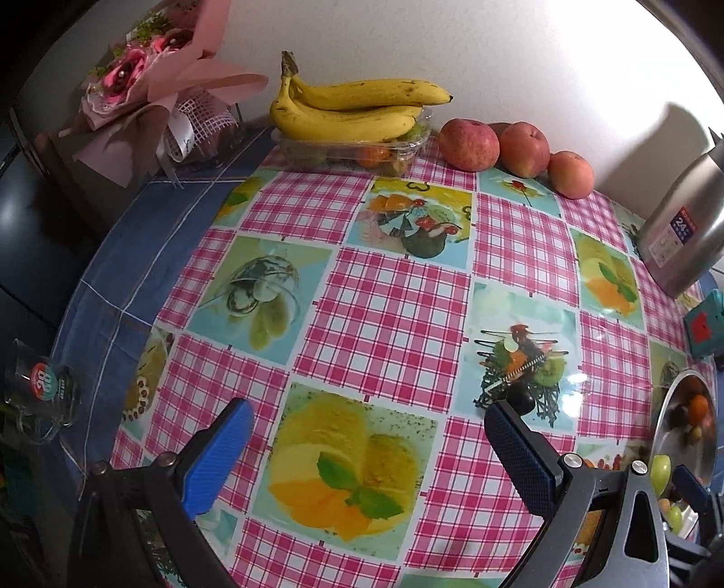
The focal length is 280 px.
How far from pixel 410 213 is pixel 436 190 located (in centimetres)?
5.7

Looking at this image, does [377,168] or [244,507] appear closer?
[244,507]

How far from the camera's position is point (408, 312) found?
22.7cm

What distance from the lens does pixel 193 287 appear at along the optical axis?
24.9 centimetres

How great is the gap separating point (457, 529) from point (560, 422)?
12.1 centimetres

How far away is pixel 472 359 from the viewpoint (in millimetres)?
209

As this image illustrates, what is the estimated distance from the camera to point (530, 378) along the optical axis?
0.651 ft

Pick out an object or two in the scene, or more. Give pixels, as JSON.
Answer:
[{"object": "glass", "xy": [35, 398]}, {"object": "clear fruit tray", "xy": [353, 154]}, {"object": "pink bouquet", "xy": [154, 94]}]

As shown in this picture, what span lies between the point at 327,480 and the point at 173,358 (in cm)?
17.8

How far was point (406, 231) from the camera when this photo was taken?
0.853ft

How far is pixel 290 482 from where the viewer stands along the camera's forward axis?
0.570 feet

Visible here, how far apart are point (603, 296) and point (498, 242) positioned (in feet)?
0.46

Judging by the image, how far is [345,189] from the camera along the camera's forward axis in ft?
0.96

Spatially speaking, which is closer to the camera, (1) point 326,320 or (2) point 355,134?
(1) point 326,320

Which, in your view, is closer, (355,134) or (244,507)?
(244,507)

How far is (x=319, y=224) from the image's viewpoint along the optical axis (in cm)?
26.9

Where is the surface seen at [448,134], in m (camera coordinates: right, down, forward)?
(0.099, -0.225, 0.274)

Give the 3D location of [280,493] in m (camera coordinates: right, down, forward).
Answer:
(-0.064, 0.130, 0.170)
